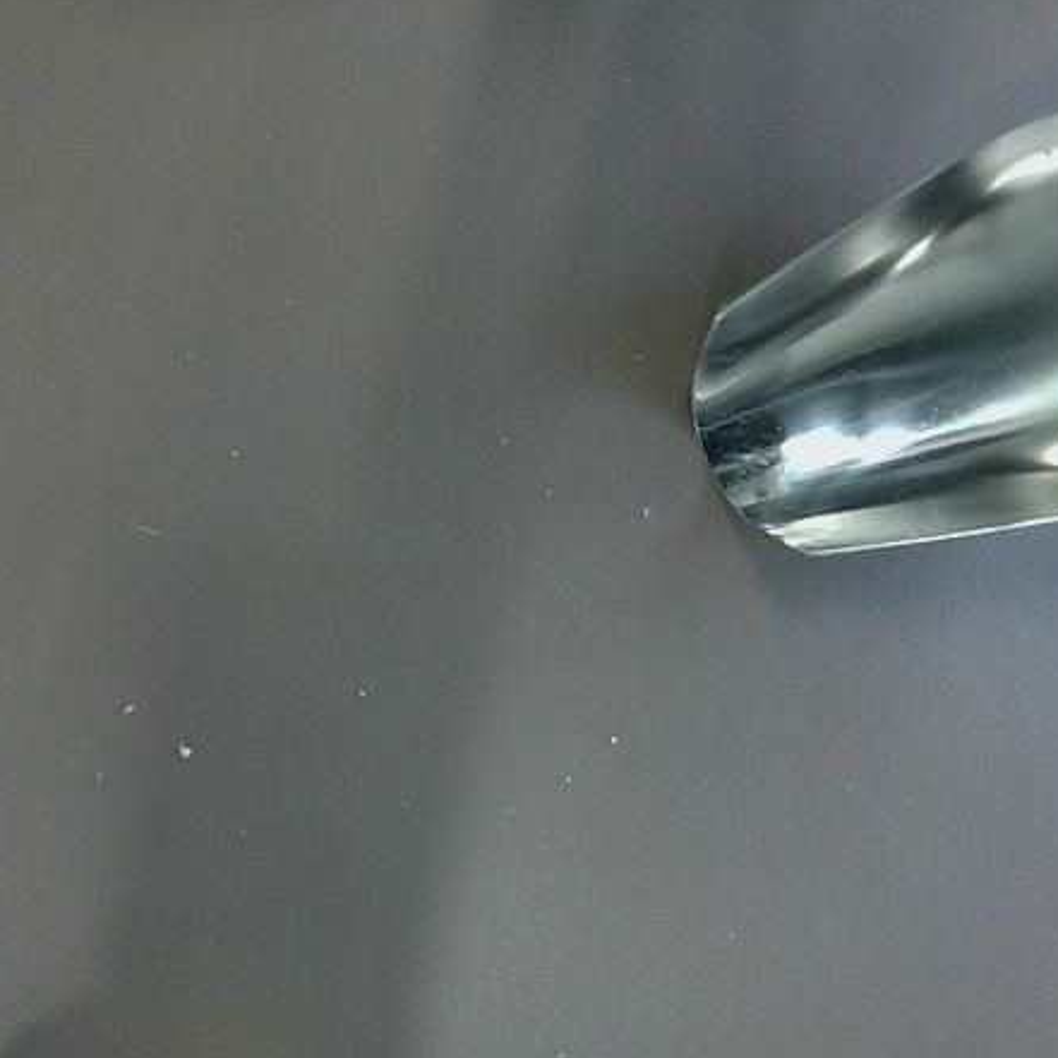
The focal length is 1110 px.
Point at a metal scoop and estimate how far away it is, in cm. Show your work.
Position in the image: (994, 332)
Opposite edges: (966, 160), (1024, 525)
Span in the image = √((1024 − 966)² + (525 − 160)²) = 370 px
Real span ≈ 9.3 cm
Distance = focal length × real span / span in the image = 1110 × 9.3 / 370 = 27.9 cm
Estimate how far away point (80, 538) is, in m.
0.306
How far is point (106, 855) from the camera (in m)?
0.304
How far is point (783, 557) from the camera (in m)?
0.302
